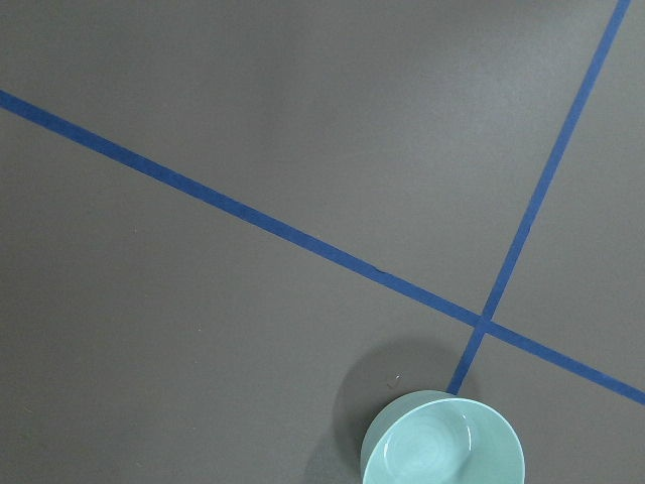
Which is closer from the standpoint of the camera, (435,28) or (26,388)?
(26,388)

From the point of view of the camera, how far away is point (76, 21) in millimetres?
301

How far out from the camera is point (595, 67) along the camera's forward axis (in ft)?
1.20

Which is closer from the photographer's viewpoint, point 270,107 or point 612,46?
point 270,107

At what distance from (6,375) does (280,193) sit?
220mm

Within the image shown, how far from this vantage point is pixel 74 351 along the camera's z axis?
315mm

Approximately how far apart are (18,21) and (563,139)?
1.290 feet

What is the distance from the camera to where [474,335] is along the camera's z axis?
0.36 m

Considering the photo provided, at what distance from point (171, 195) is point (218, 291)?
0.242ft

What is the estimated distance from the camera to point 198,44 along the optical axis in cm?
31.5

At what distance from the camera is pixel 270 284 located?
0.34 metres

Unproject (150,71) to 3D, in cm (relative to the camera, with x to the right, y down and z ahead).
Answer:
(-11.4, -11.5, 31.1)

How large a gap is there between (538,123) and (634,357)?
0.699 feet

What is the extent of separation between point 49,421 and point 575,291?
403mm

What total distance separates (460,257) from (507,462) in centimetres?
15.2

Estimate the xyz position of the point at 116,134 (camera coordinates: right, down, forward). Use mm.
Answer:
(-137, -73, 310)

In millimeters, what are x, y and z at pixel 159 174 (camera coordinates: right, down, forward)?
(-110, -47, 317)

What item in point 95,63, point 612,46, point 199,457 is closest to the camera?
point 95,63

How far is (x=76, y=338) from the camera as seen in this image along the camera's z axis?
0.32 metres

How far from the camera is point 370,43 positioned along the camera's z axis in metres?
0.34

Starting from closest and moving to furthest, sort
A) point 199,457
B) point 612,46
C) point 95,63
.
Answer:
point 95,63
point 199,457
point 612,46

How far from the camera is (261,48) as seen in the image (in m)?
0.32

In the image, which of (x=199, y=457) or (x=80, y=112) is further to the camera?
(x=199, y=457)
